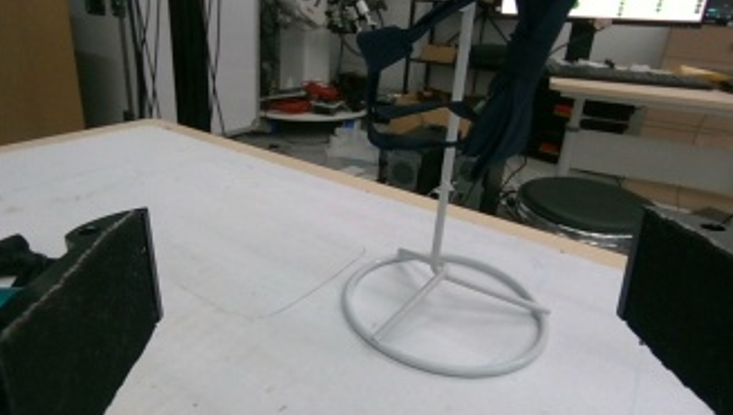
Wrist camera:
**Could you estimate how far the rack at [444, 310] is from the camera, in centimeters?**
~34 centimeters

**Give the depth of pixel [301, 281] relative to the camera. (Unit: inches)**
~14 inches

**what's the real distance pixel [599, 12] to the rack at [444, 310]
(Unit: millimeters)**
~1531 millimeters

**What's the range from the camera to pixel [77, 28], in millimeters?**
~2179 millimeters

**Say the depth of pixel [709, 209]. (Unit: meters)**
~2.15 meters

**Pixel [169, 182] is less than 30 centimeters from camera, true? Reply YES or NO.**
NO

